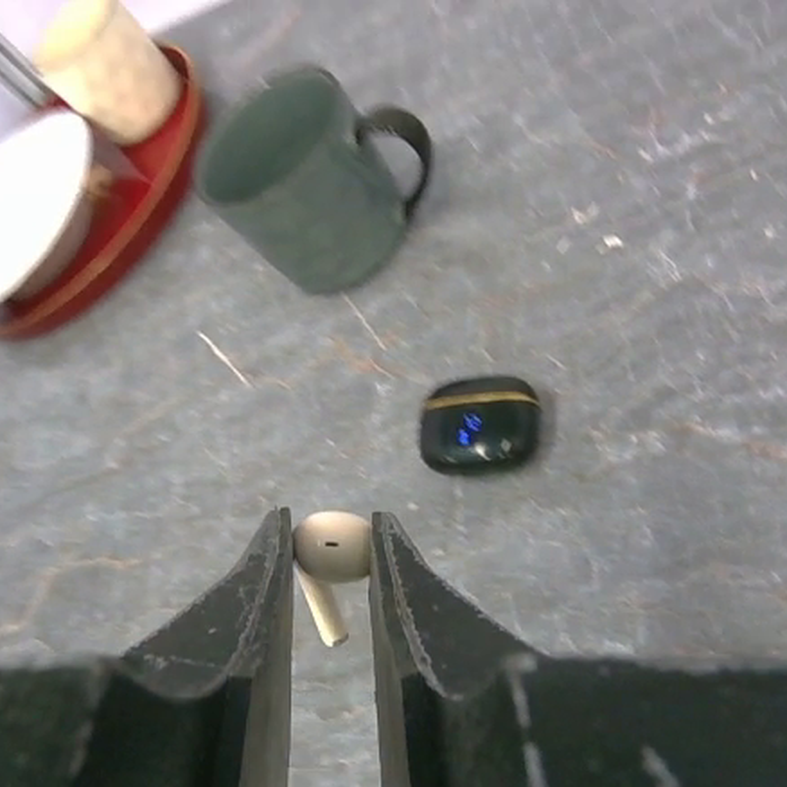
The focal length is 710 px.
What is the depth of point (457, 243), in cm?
37.6
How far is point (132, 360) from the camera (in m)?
0.481
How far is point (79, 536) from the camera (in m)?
0.434
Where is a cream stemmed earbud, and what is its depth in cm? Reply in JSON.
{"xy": [331, 539], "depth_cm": 14.6}
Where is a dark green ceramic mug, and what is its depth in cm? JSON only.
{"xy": [295, 175], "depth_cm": 32.6}
